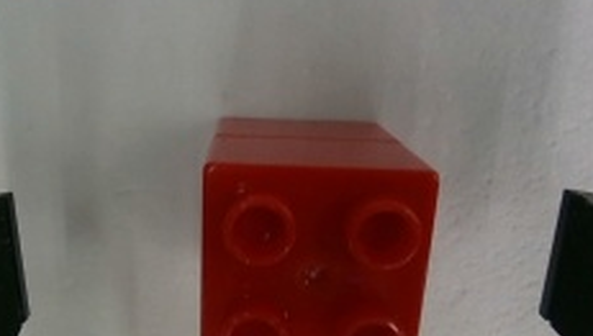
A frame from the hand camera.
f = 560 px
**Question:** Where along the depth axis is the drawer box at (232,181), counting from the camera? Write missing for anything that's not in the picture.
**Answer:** missing

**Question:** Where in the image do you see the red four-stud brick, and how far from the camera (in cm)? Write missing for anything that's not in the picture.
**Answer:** (314,257), 7.7 centimeters

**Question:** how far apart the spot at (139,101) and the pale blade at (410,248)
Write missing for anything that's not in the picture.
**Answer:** missing

